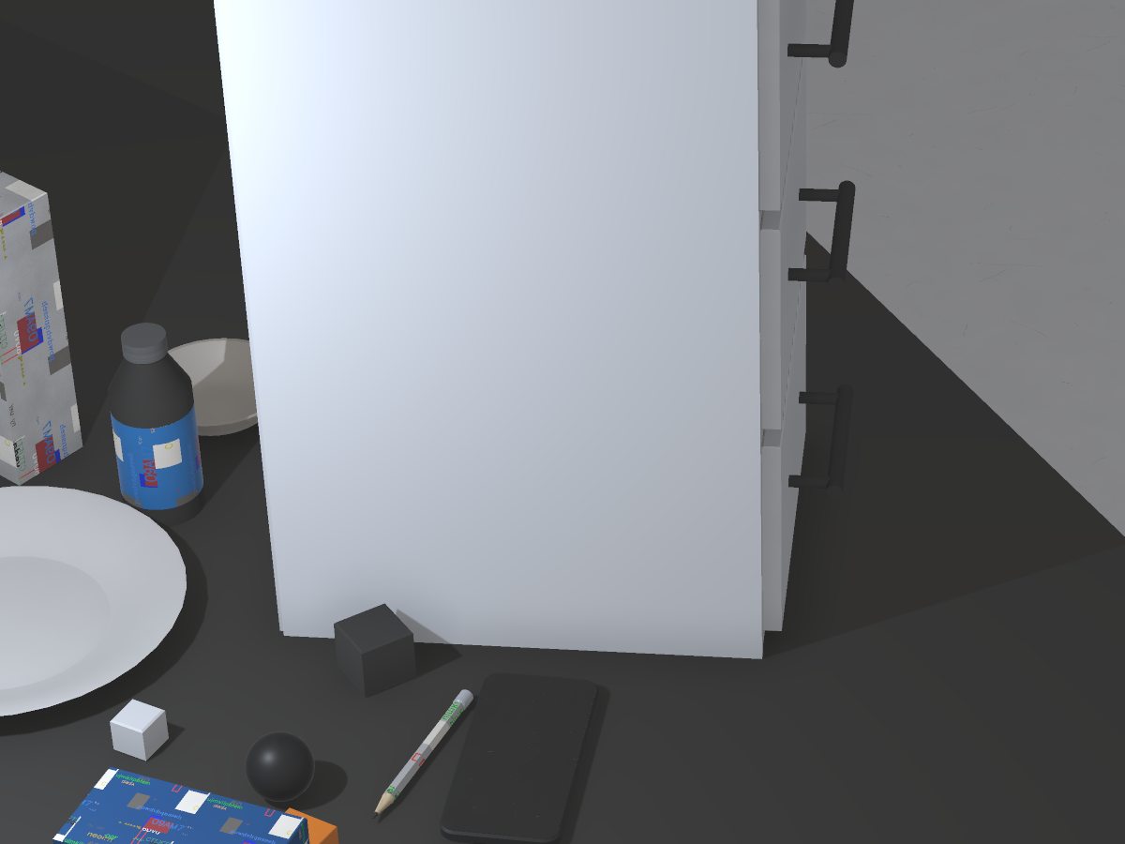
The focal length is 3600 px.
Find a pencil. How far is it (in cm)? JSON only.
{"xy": [424, 750], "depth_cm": 223.3}
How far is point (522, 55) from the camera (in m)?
2.074
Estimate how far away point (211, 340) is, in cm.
258.5
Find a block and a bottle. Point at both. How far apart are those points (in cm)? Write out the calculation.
Block: at (139, 730), depth ~ 223.5 cm
Bottle: at (156, 429), depth ~ 240.2 cm
Gap across the image ~ 18.6 cm
Depth gap = 240.2 - 223.5 = 16.7 cm
Straight-line distance = sqrt(gap across the image**2 + depth gap**2) = sqrt(18.6**2 + 16.7**2) = 25.0 cm
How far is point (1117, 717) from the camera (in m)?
2.247
